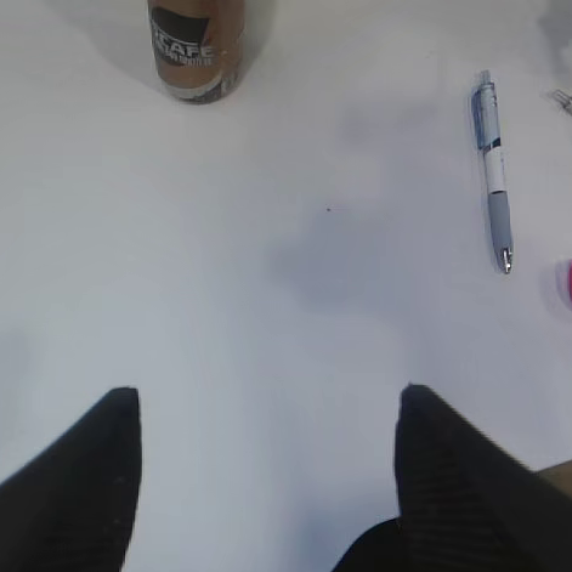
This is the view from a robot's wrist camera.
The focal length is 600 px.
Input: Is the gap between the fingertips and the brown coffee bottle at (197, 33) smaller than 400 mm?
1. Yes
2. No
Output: 1
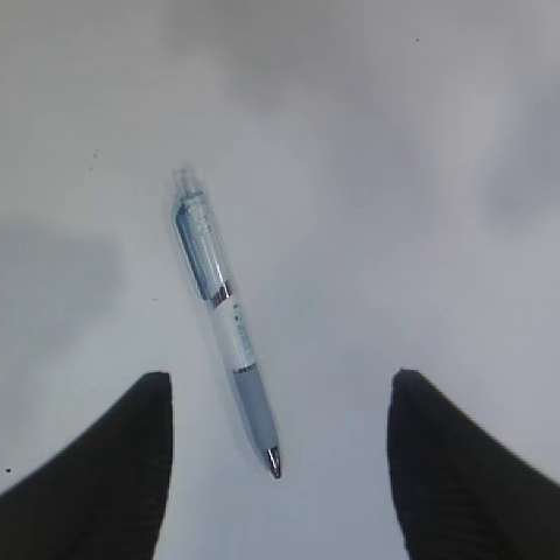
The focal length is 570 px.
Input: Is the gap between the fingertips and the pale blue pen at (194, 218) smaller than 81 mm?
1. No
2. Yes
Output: 1
